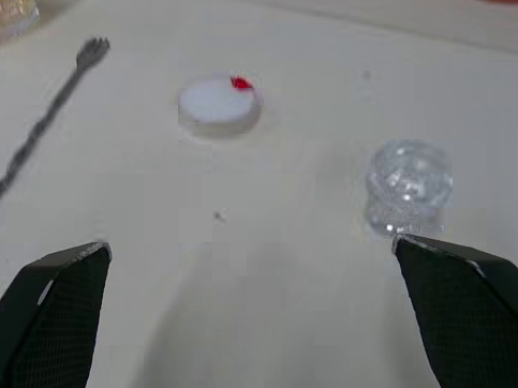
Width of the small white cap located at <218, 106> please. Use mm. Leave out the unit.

42

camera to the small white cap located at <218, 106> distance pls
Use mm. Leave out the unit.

212

